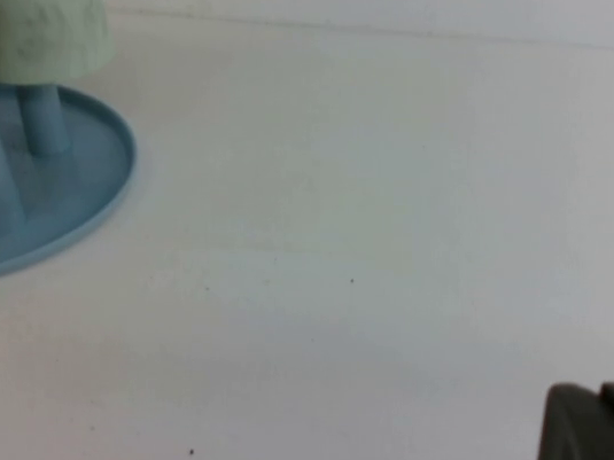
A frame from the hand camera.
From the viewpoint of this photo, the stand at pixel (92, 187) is 39 cm away.
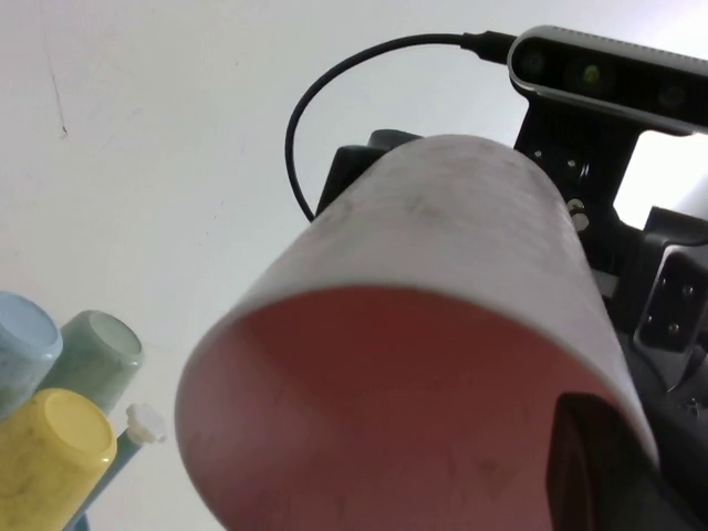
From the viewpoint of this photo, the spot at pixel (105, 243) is 69 cm away.
